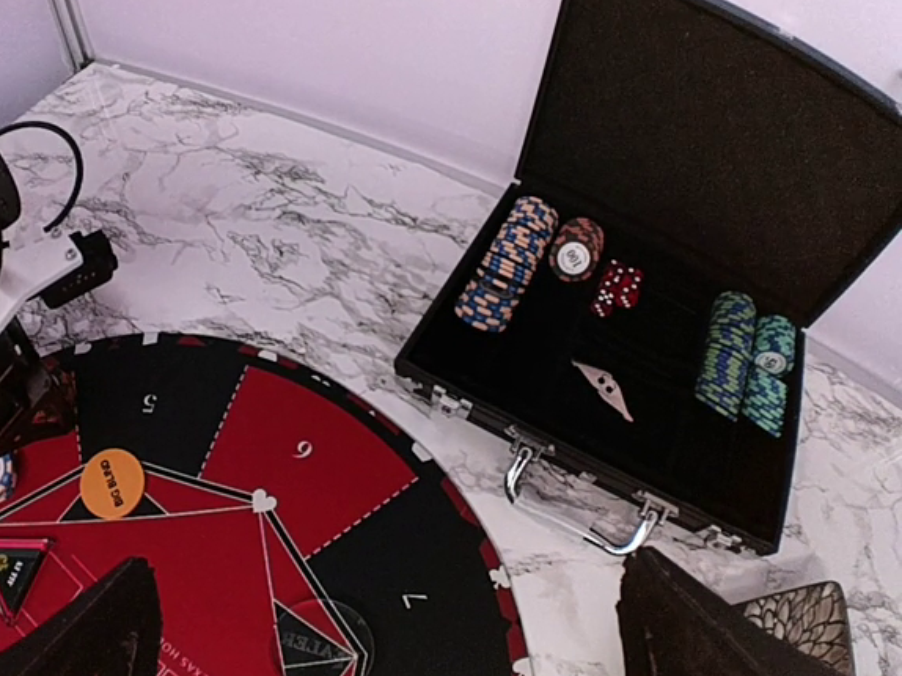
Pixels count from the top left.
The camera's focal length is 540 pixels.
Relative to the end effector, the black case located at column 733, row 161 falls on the right.
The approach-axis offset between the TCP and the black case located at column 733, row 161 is 0.284 m.
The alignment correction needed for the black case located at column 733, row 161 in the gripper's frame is 0.255 m to the right and 0.047 m up.
